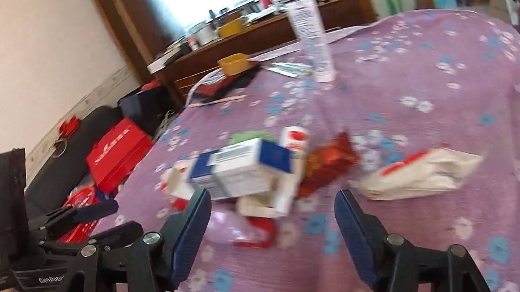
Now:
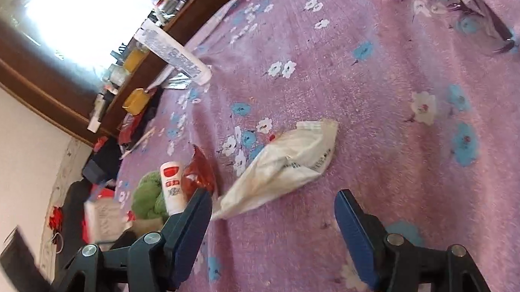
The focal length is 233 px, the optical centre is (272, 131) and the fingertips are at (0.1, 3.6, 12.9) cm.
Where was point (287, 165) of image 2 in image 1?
[440, 172]
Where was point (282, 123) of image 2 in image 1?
[420, 144]
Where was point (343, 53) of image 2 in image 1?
[471, 114]
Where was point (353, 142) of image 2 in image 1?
[474, 176]
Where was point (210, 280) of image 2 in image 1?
[325, 254]
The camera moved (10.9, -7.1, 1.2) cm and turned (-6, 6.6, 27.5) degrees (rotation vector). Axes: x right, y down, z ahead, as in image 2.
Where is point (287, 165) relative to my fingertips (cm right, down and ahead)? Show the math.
Same point in image 1: (440, 172)
Lens distortion: too large to triangulate
Depth by eye ≈ 15.6 cm
Right of the camera = (x - centre x) × depth / focal length = (287 - 272) × 15.6 / 233 = 1.0 cm
Down from the camera = (y - centre y) × depth / focal length = (165 - 131) × 15.6 / 233 = 2.3 cm
Offset = (right, down, depth) - fingertips = (1.0, 2.3, 15.6) - (0.1, 3.6, 12.9) = (0.9, -1.3, 2.7) cm
Would the fingertips close on that exact spot? no
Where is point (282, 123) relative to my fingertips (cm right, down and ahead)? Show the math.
Same point in image 1: (420, 144)
Lens distortion: too large to triangulate
Depth by eye ≈ 22.1 cm
Right of the camera = (x - centre x) × depth / focal length = (282 - 272) × 22.1 / 233 = 0.9 cm
Down from the camera = (y - centre y) × depth / focal length = (123 - 131) × 22.1 / 233 = -0.8 cm
Offset = (right, down, depth) - fingertips = (0.9, -0.8, 22.1) - (0.1, 3.6, 12.9) = (0.8, -4.4, 9.2) cm
Would the fingertips close on that exact spot? no
